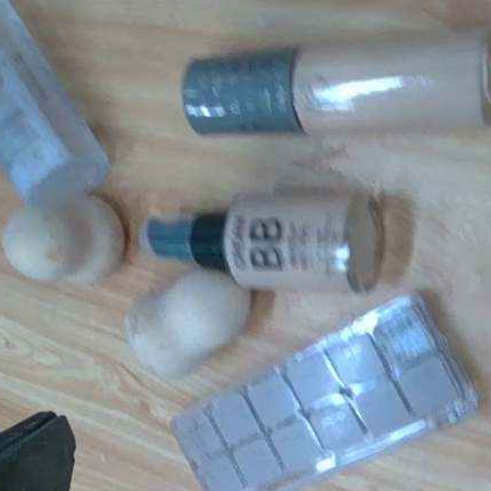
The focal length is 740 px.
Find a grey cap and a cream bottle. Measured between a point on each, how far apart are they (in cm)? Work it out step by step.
Grey cap: at (234, 85), depth ≈ 26.6 cm
Cream bottle: at (290, 242), depth ≈ 26.4 cm
Difference across the image ≈ 6.1 cm
Depth difference = 26.6 - 26.4 = 0.2 cm
Total distance = √(difference across the image² + depth difference²) = √(6.1² + 0.2²) = 6.1 cm
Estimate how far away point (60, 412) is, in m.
0.374
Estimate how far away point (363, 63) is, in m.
0.247
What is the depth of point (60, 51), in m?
0.329
